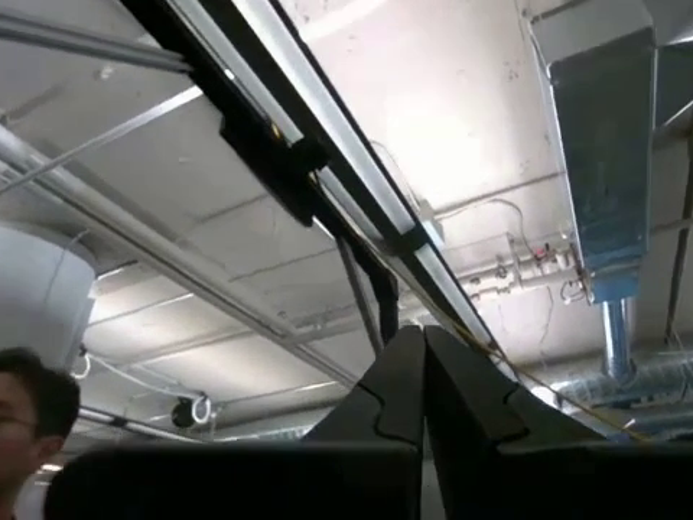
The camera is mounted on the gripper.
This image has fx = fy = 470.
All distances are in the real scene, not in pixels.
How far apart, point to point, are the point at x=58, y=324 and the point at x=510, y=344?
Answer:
384.2 cm.
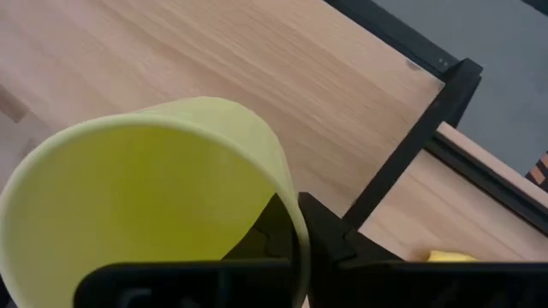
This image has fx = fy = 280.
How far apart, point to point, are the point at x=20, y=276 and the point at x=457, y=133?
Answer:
37.9 cm.
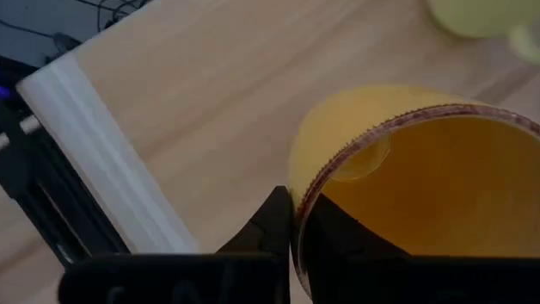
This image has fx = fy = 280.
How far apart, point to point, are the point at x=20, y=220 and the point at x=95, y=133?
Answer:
25.7 cm.
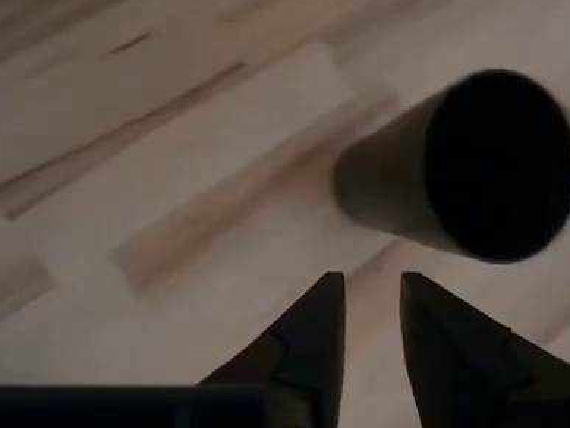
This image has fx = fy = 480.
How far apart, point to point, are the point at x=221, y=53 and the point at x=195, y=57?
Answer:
1.6 cm.
